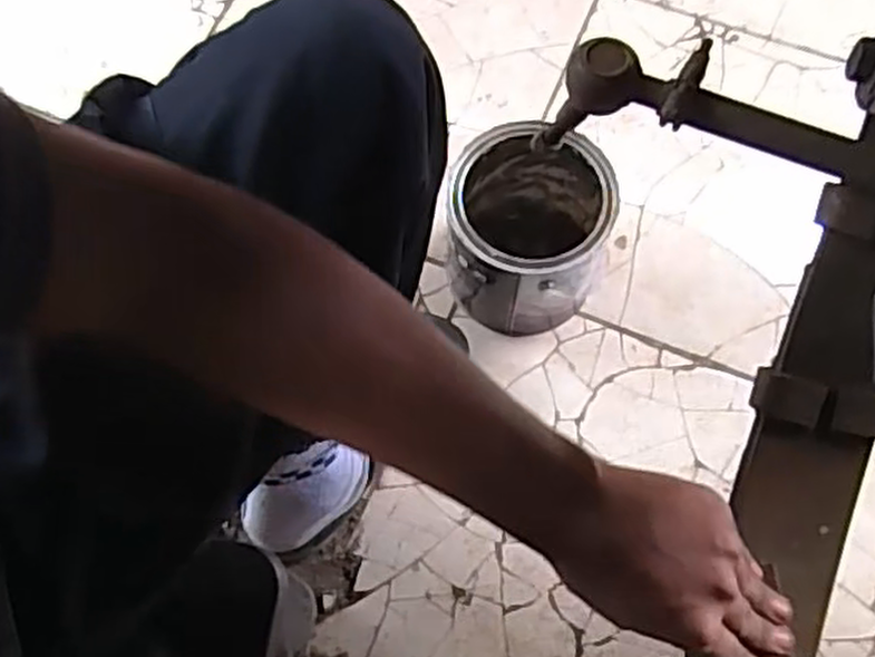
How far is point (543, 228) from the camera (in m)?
0.746
